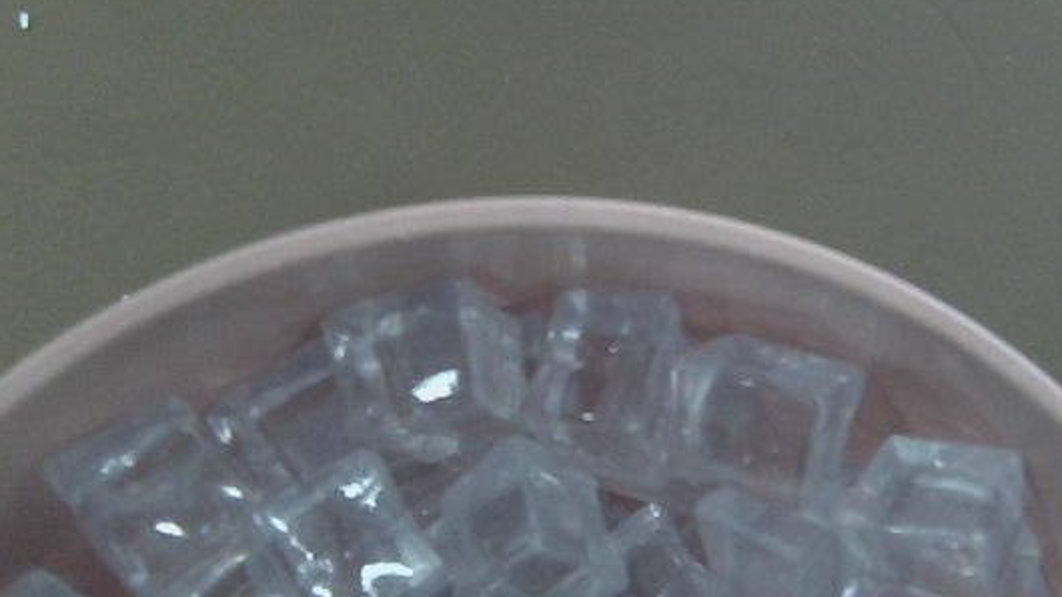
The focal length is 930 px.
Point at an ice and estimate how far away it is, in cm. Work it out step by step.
Pixel: (159, 495)
Edges: (110, 428), (217, 580)
Size in the image = √((217 - 110)² + (580 - 428)²) = 186 px
True size ≈ 2.7 cm
Distance = focal length × true size / size in the image = 930 × 2.7 / 186 = 13.5 cm
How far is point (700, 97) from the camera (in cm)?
21.0
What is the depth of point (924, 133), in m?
0.215
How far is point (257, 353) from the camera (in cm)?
13.4
